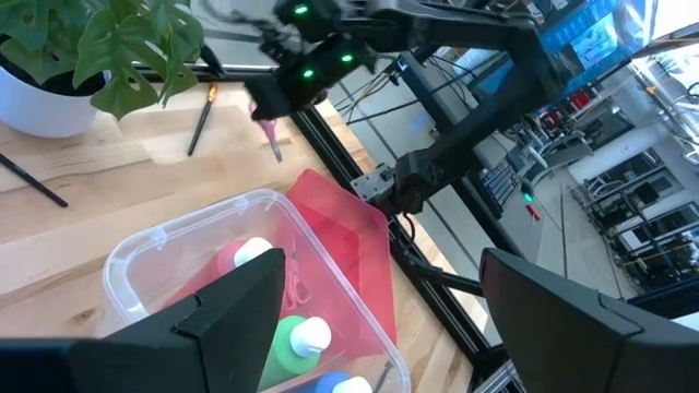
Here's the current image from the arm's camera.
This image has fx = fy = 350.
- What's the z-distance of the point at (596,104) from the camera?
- 15.5 feet.
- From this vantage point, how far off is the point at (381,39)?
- 1.5 feet.
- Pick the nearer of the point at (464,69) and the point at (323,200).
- The point at (323,200).
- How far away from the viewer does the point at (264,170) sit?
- 2.0 feet.
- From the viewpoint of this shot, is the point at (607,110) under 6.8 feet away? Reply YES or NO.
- NO.
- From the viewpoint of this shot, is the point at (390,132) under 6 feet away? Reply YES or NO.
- NO.
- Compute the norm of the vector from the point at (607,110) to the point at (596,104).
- 0.5 feet.
